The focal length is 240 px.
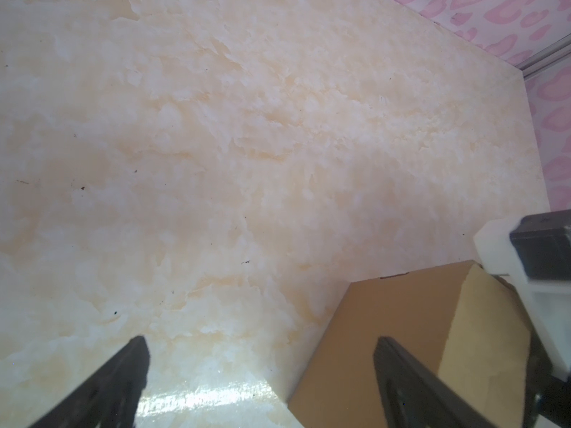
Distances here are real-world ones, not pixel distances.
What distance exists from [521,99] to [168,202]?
81.8 cm

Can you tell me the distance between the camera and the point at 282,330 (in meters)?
0.266

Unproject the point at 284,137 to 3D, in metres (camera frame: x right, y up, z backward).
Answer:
(-0.003, 0.093, -0.313)

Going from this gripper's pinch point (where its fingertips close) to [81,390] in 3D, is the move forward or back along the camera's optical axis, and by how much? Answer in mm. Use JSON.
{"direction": "back", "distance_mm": 33}

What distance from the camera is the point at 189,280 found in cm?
23.2

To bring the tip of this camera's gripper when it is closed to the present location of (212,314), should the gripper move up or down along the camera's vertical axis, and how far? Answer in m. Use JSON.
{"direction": "down", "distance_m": 0.045}

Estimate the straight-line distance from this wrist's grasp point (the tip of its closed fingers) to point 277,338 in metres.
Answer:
0.184

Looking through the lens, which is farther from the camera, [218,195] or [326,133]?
[326,133]

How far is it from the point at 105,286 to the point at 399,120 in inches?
18.18

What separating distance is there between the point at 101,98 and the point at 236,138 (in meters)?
0.142

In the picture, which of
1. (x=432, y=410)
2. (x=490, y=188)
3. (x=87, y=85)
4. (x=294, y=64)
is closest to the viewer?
(x=432, y=410)

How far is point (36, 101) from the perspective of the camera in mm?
200

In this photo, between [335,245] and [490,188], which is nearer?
[335,245]

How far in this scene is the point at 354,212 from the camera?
34.2cm

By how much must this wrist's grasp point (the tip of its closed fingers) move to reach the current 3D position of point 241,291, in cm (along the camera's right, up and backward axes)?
(-3.9, -2.8, -15.9)

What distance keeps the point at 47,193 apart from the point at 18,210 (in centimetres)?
2.4

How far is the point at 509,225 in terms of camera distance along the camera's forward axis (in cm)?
17.7

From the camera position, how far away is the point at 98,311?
0.195m

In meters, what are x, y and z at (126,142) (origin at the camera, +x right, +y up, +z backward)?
(-0.162, 0.068, -0.229)

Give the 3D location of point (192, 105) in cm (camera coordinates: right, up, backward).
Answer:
(-10.8, 11.7, -26.6)

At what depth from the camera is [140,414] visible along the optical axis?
19.6 centimetres

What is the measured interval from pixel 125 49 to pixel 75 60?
49 millimetres

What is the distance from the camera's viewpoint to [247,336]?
248mm

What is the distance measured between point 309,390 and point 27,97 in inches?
14.73

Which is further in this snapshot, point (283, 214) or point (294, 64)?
point (294, 64)

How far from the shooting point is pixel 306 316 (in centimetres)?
28.2

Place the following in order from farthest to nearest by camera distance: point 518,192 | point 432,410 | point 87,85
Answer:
point 518,192
point 87,85
point 432,410
